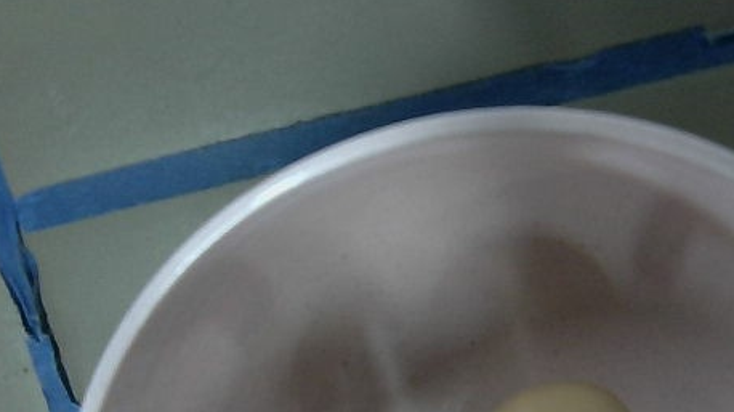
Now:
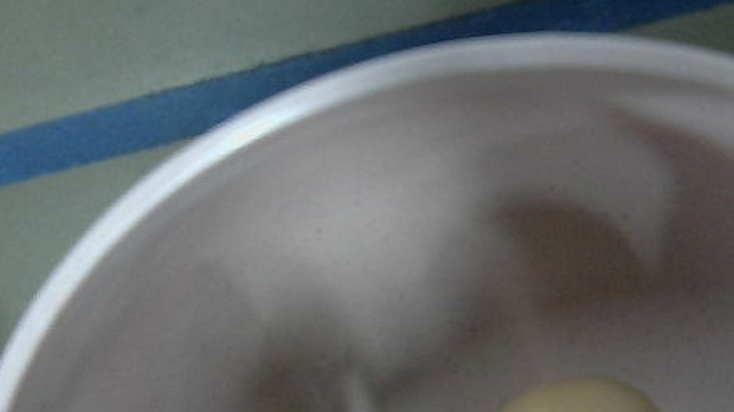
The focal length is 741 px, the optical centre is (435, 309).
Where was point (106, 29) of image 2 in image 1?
[172, 93]
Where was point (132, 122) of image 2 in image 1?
[190, 168]
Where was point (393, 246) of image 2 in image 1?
[406, 271]
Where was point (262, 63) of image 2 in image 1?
[299, 120]
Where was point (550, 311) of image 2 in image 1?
[538, 328]
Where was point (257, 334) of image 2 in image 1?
[292, 342]
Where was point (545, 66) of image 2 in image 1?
[520, 132]
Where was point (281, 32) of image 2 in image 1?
[315, 96]
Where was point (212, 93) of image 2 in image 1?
[257, 145]
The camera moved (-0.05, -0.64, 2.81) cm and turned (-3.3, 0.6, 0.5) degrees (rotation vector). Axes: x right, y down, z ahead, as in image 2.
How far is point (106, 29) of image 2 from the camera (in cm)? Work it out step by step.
In image 1: (172, 93)
Lens distortion: small
Corrected for the turn = (172, 93) rotated by (3.3, -0.6, -0.5) degrees = (156, 47)
Parallax in x = 156 - 106 = 50 px
Pixels from centre = 156 - 435 = -279 px
Depth = (focal length * move right - pixels from centre * move ahead) / parallax = (741 * (-0.05) - (-279) * 2.81) / 50 = (-37.05 - (-783.99)) / 50 = 746.94 / 50 = 14.9 cm
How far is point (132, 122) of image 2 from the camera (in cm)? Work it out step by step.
In image 1: (190, 168)
Lens distortion: small
Corrected for the turn = (190, 168) rotated by (3.3, -0.6, -0.5) degrees = (177, 125)
Parallax in x = 177 - 132 = 45 px
Pixels from centre = 177 - 435 = -258 px
Depth = (focal length * move right - pixels from centre * move ahead) / parallax = (741 * (-0.05) - (-258) * 2.81) / 45 = (-37.05 - (-724.98)) / 45 = 687.93 / 45 = 15.3 cm
